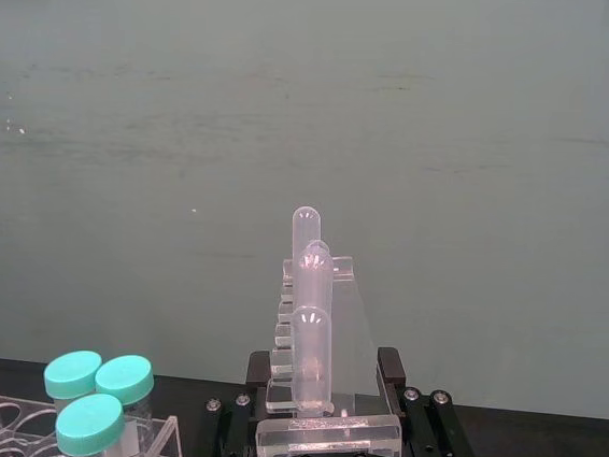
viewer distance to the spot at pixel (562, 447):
362 mm.
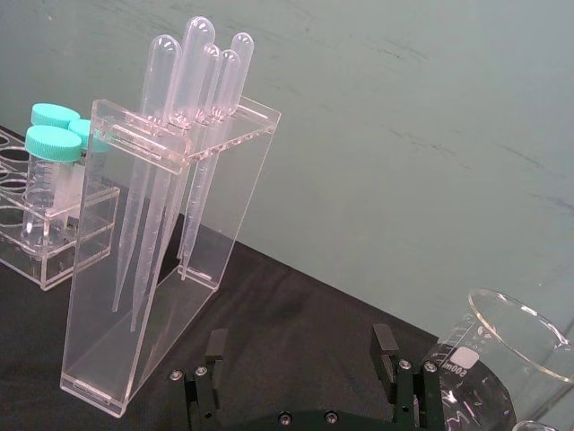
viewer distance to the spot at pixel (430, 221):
740 mm.
